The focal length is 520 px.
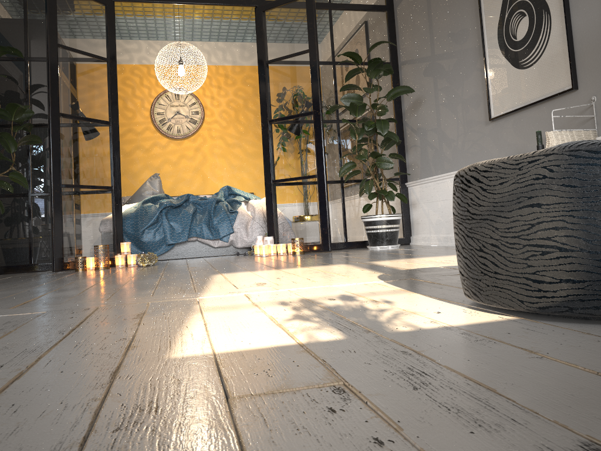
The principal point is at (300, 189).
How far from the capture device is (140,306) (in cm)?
164

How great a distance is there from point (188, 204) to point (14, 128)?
1738 mm

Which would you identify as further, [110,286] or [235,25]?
[235,25]

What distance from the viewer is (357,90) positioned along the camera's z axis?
198 inches

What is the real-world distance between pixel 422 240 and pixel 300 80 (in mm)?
1828

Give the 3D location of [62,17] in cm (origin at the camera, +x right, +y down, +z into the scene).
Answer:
(-189, -137, 413)

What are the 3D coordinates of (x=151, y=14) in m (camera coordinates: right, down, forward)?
(-1.85, -2.17, 6.43)

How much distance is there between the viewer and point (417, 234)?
4907mm

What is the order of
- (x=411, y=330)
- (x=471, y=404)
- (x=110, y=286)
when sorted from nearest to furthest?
1. (x=471, y=404)
2. (x=411, y=330)
3. (x=110, y=286)

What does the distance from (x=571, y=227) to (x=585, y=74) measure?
7.38 feet

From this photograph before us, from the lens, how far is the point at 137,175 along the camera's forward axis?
7.06 metres

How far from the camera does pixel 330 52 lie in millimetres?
5008

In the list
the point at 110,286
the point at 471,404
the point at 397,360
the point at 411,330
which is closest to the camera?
the point at 471,404

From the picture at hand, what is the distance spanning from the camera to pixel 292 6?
467 centimetres

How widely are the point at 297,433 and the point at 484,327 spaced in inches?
23.0

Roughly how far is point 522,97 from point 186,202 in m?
3.29

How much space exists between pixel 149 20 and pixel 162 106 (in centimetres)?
115

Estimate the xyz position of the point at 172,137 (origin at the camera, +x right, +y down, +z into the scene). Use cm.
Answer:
(-176, -72, 717)

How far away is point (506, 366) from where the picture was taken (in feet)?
2.40

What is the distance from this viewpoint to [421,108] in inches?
185

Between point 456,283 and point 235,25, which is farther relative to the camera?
point 235,25

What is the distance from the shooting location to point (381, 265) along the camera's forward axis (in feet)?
8.88

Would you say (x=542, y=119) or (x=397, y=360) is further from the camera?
(x=542, y=119)
